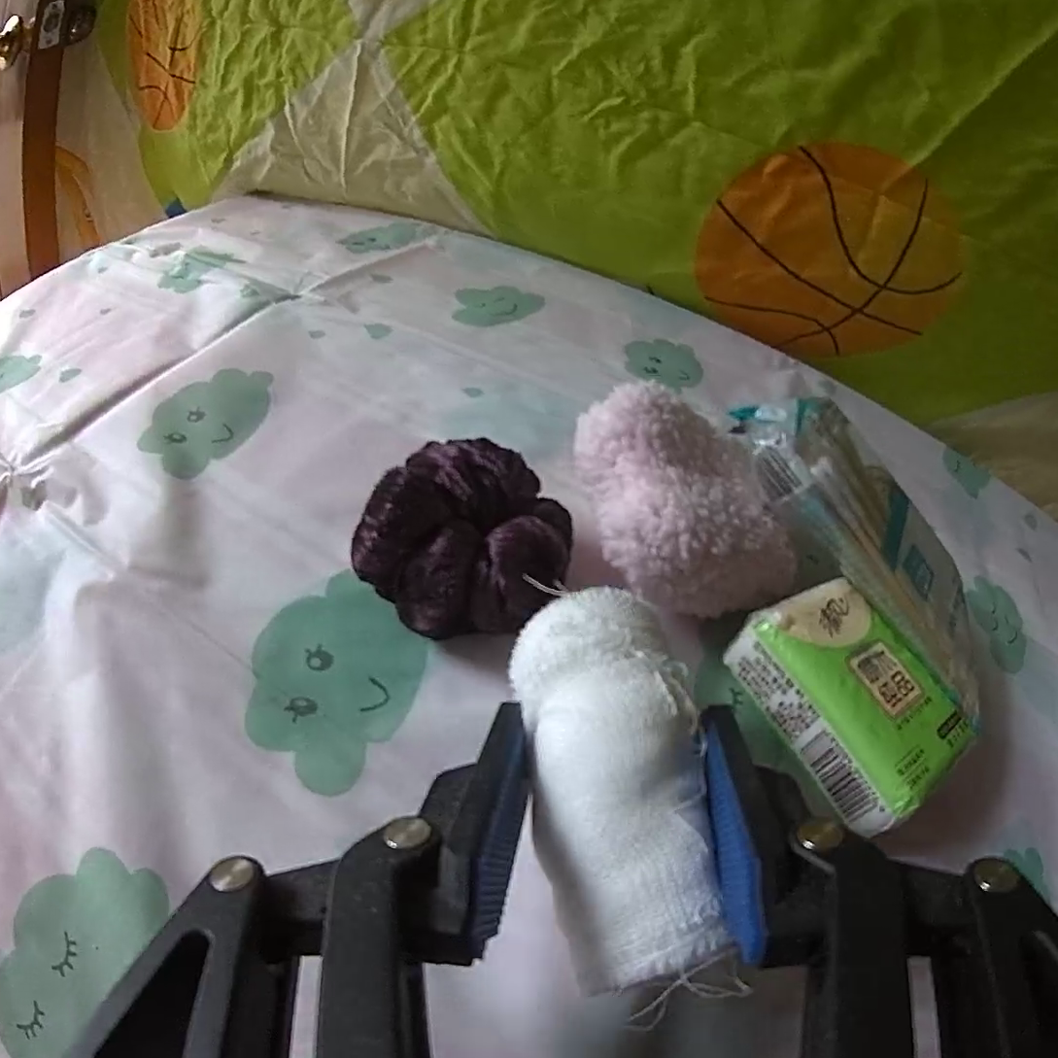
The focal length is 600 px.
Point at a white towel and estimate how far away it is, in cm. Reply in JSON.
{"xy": [622, 836], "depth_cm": 9.2}
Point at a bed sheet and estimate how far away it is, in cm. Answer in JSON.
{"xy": [115, 490], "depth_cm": 14.2}
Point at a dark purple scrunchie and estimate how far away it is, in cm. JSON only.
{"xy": [455, 525], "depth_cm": 14.2}
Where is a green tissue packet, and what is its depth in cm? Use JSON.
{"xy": [833, 673], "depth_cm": 14.7}
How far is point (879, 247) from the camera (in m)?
0.267
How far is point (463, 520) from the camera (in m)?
0.146
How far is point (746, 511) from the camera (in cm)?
17.1
